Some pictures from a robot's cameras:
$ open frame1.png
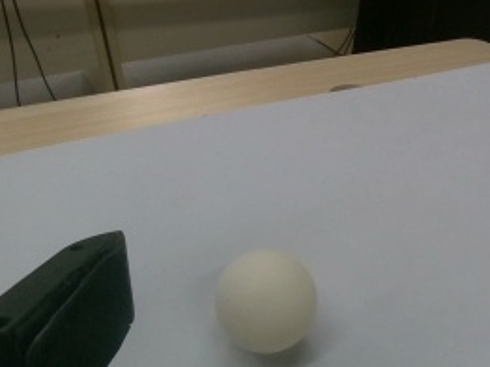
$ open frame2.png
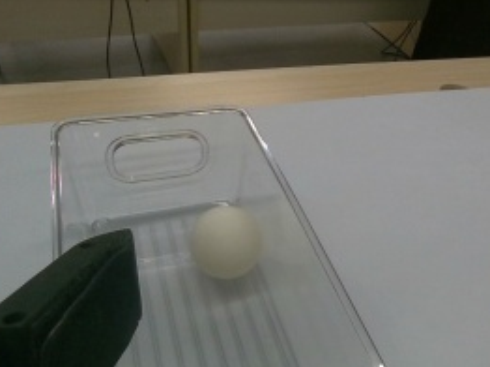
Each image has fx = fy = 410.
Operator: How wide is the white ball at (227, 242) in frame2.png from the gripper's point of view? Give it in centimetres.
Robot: 3.8 centimeters.
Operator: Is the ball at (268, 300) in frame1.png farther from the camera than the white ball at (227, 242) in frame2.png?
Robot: No.
